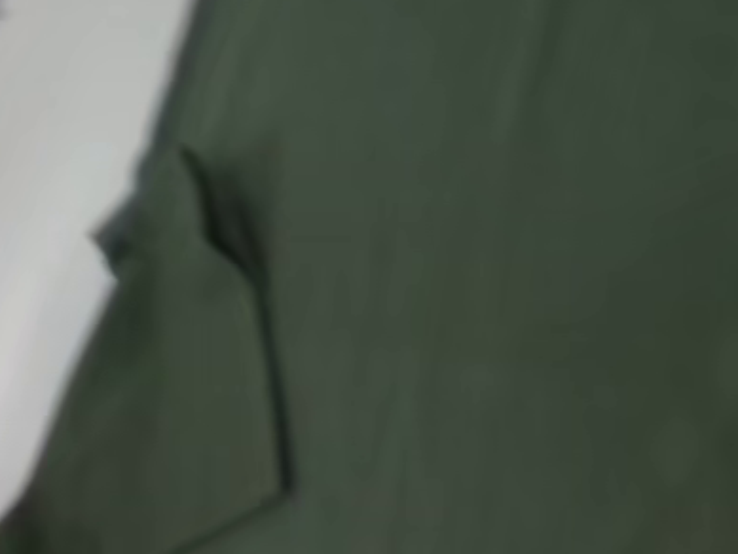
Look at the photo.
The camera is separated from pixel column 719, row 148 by thirty-five centimetres.
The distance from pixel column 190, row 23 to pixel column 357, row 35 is fifteen centimetres.
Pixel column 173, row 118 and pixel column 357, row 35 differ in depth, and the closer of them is pixel column 357, row 35.
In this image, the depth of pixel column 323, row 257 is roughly forty-seven centimetres.
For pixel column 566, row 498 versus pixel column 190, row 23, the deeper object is pixel column 190, row 23.
